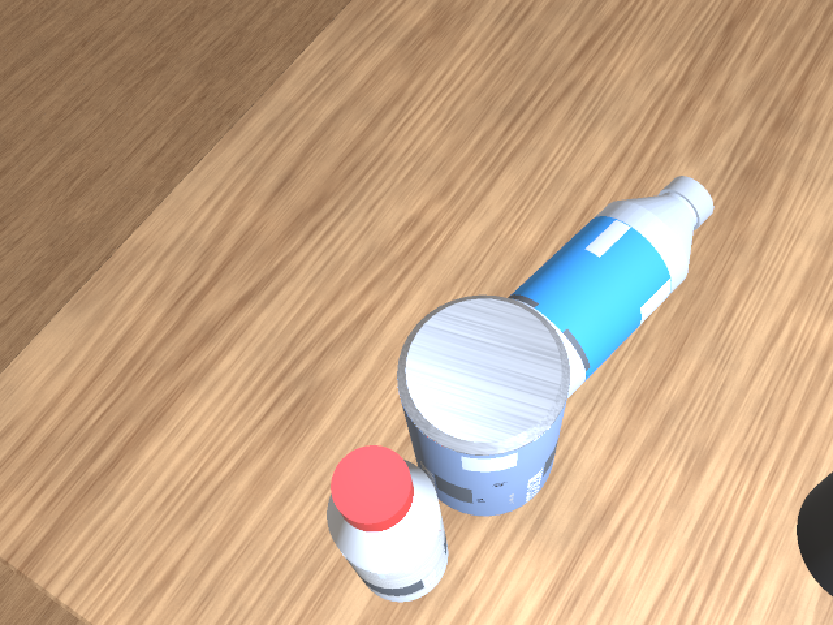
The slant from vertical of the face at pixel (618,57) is 90 deg.
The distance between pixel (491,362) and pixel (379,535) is 8cm.
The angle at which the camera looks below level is 62 deg.
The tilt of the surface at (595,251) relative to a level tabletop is 14 deg.
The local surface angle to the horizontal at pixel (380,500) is 0 deg.
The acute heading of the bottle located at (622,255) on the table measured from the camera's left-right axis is 44 deg.
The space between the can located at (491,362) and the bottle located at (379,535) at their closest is 1cm.
